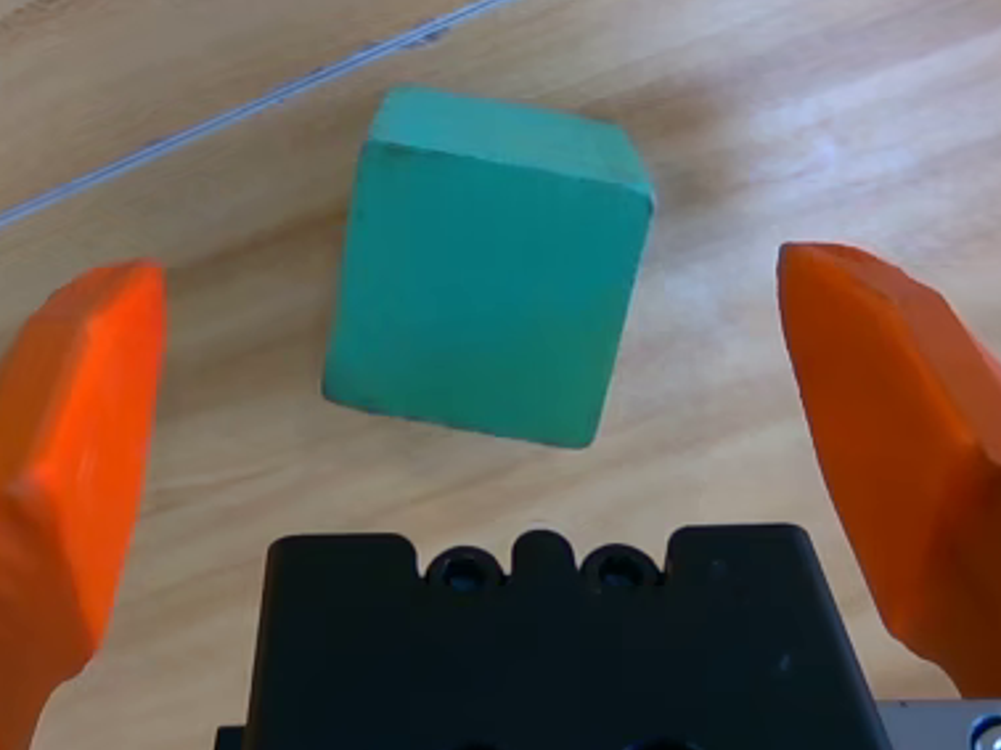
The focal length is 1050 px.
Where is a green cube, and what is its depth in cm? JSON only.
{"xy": [501, 213], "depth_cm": 13.9}
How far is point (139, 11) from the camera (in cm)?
17.6
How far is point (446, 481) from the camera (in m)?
0.199
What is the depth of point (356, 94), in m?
0.177
